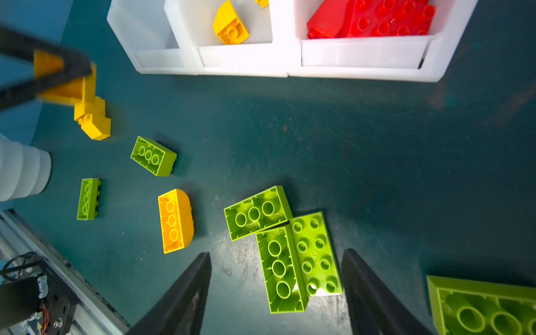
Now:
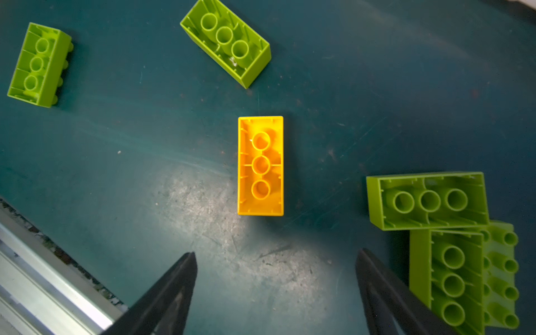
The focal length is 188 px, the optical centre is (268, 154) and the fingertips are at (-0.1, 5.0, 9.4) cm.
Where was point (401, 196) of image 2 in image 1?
[239, 215]
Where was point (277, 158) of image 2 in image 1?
[177, 214]
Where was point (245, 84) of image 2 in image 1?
[164, 175]
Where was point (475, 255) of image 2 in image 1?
[285, 243]
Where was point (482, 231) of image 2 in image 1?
[294, 224]
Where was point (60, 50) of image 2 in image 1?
[93, 187]
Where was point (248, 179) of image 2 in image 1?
[167, 230]
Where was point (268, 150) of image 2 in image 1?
[174, 210]
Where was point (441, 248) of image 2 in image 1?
[266, 243]
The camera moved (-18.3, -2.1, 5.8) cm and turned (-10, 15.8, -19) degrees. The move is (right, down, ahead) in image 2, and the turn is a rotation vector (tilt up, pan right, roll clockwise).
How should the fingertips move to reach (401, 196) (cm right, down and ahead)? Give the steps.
Match in image 1: (239, 215)
Lens distortion: small
Corrected for the turn = (239, 215) rotated by (10, -15.8, 19) degrees = (170, 163)
Disparity in x = 170 - 401 = -231 px
Pixels from centre = 170 - 268 = -98 px
Depth = (focal length * move right - pixels from centre * move ahead) / disparity = (188 * (-18.3) - (-98) * 5.8) / (-231) = (-3440.4 - (-568.4)) / (-231) = -2872 / (-231) = 12.4 cm
Right of the camera ≈ 8.8 cm
Down from the camera ≈ 2.6 cm
Offset = (right, down, depth) - fingertips = (8.8, 2.6, 12.4) - (-0.1, 5.0, 9.4) = (8.9, -2.4, 3.0) cm
If I closed now, would that point be between the fingertips? no
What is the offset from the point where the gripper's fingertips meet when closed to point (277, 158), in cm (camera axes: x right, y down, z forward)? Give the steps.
Match in image 1: (177, 214)
Lens distortion: small
Corrected for the turn = (177, 214) rotated by (10, -15.8, 19) degrees = (93, 141)
Disparity in x = 93 - 277 = -184 px
Pixels from centre = 93 - 268 = -175 px
Depth = (focal length * move right - pixels from centre * move ahead) / disparity = (188 * (-18.3) - (-175) * 5.8) / (-184) = (-3440.4 - (-1015)) / (-184) = -2425.4 / (-184) = 13.2 cm
Right of the camera = (x - centre x) * depth / focal length = (277 - 268) * 13.2 / 188 = 0.6 cm
Down from the camera = (y - centre y) * depth / focal length = (158 - 154) * 13.2 / 188 = 0.3 cm
Offset = (right, down, depth) - fingertips = (0.6, 0.3, 13.2) - (-0.1, 5.0, 9.4) = (0.7, -4.7, 3.8) cm
If I closed now, would that point be between the fingertips? no
